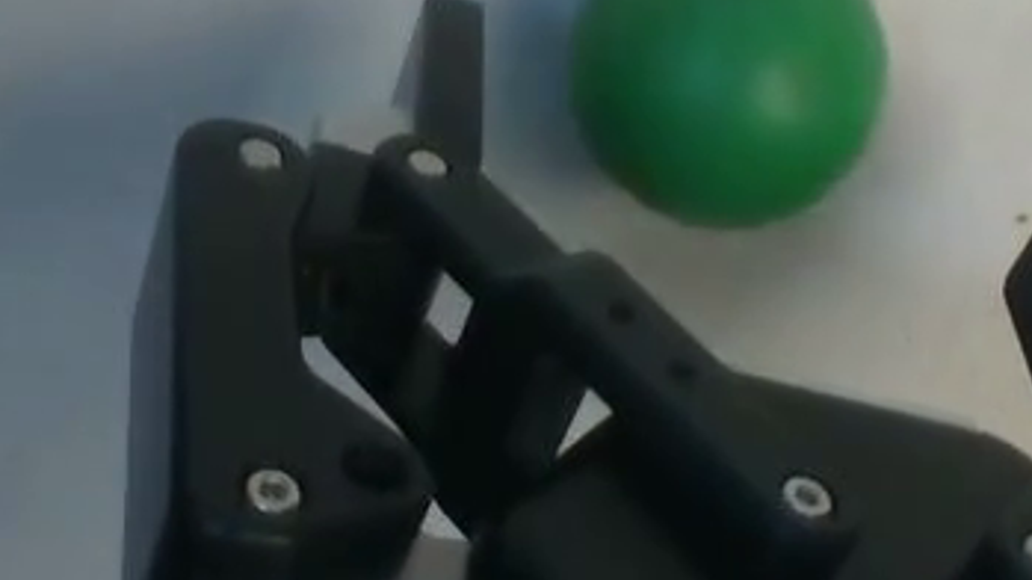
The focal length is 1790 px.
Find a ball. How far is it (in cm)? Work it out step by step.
Position in the image: (731, 63)
Endpoints: (569, 68), (885, 68)
Span in pixels = 885 - 569 = 316 px
True span: about 4.4 cm
Depth = focal length * true span / span in pixels = 1790 * 4.4 / 316 = 24.9 cm
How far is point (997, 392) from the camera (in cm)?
32.7
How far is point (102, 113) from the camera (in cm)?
28.4
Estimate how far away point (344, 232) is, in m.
0.179
